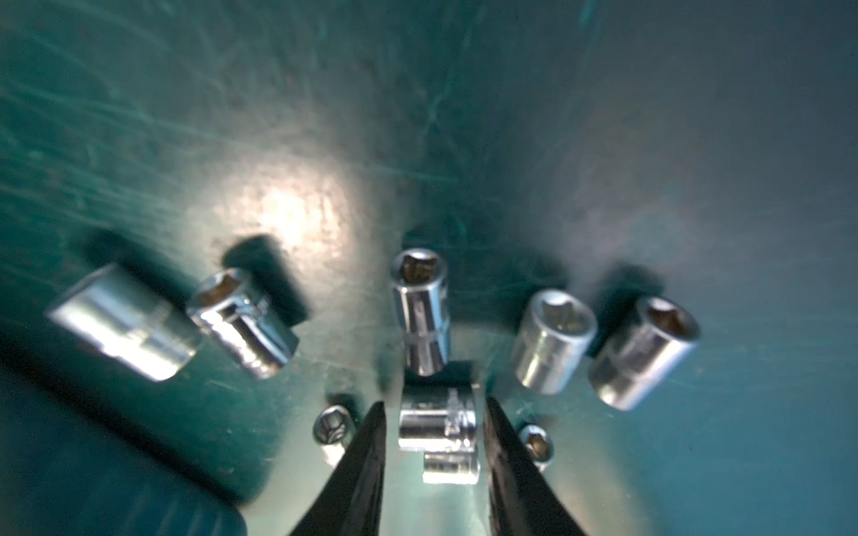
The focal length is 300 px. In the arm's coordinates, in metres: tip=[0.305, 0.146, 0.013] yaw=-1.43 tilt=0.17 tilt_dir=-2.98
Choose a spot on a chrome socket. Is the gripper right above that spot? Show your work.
Chrome socket: at (436, 420)
Going straight down, the gripper lands at: (428, 432)
Error right in the picture ≈ 0.002 m
Error up in the picture ≈ 0.016 m
Picture right, in the arm's axes = (cos(yaw), sin(yaw)) = (cos(-1.43), sin(-1.43)) = (0.140, -0.990)
Picture up, in the arm's axes = (-sin(yaw), cos(yaw)) = (0.990, 0.140)
Move = error right × picture right + error up × picture up = 0.002 × (0.140, -0.990) + 0.016 × (0.990, 0.140) = (0.016, 0.000) m
New position = tip + move = (0.305, 0.146) + (0.016, 0.000) = (0.321, 0.146) m
Distance to move = √(0.016² + 0.000²) = 0.016 m
Lined up (within 0.02 m)? 0.016 < 0.02, so yes
